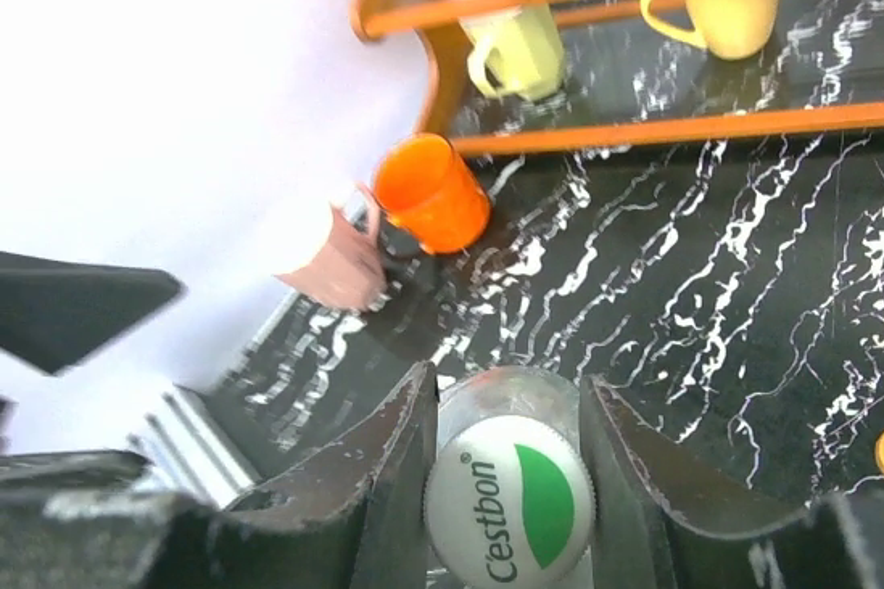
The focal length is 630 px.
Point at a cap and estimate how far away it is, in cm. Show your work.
Position in the image: (509, 491)
Opposite edges: (436, 554), (580, 459)
Size in pixels = sqrt((580 - 436)^2 + (554 - 459)^2) = 173 px
Physical size ≈ 3.1 cm
Distance from the camera = focal length * physical size / size in pixels = 630 * 3.1 / 173 = 11.3 cm
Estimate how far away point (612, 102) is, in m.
0.640
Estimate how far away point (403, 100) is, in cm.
77.3
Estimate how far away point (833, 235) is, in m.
0.488
